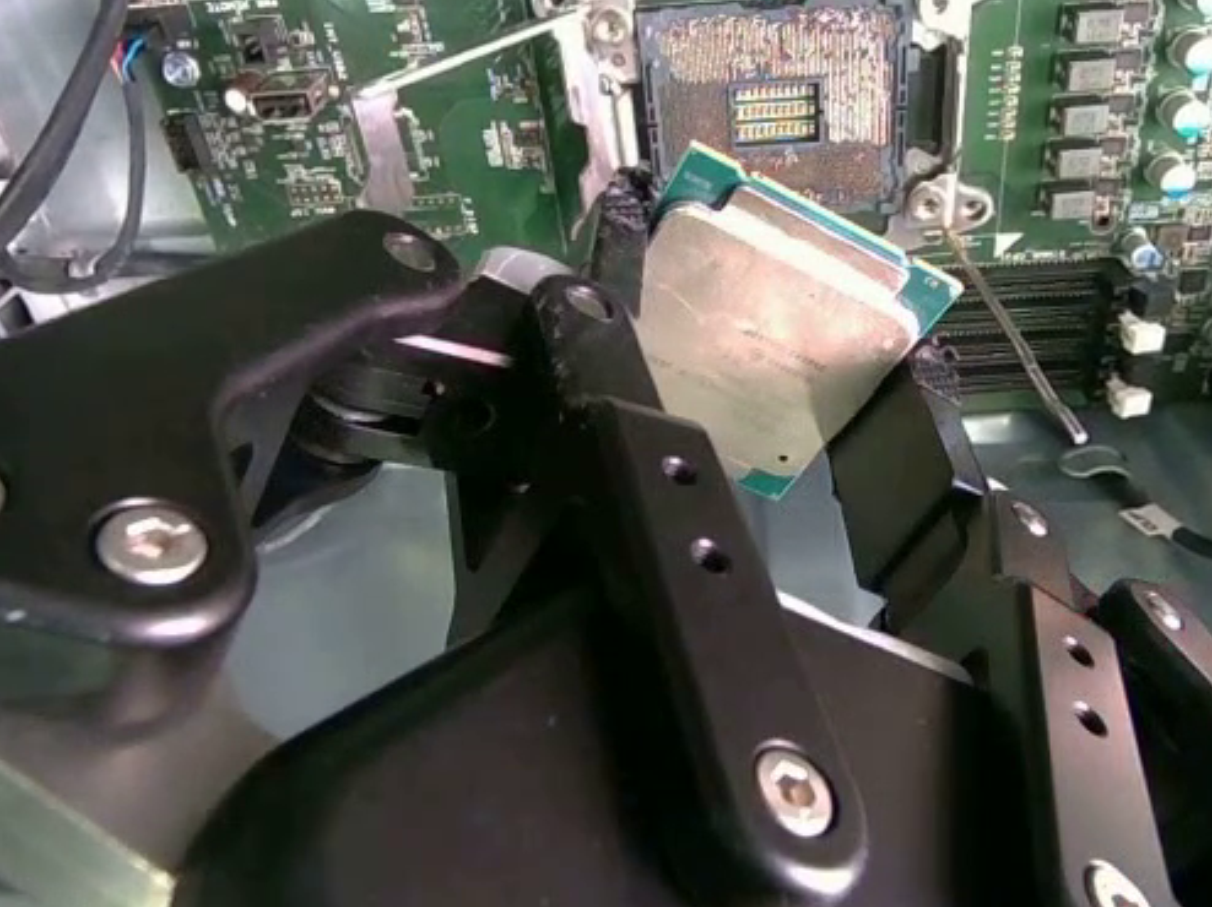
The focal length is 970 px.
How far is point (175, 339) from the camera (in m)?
0.079
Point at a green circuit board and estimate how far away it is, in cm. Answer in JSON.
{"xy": [1188, 185], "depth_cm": 22.2}
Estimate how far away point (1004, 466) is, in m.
0.261
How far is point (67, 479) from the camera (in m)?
0.064
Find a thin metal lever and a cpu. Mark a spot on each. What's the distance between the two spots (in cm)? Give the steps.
Thin metal lever: at (1016, 341), depth ≈ 25.1 cm
Cpu: at (771, 314), depth ≈ 14.1 cm
Offset across the image ≈ 7.2 cm
Depth offset = 25.1 - 14.1 = 11.0 cm
Total distance = sqrt(offset across the image^2 + depth offset^2) = sqrt(7.2^2 + 11.0^2) = 13.1 cm
